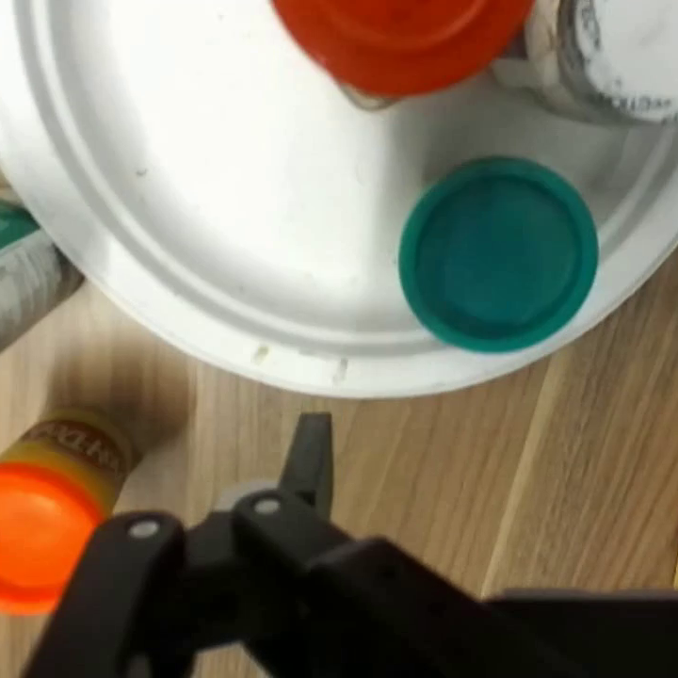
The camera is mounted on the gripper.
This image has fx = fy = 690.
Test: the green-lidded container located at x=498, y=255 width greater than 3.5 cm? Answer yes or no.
Yes.
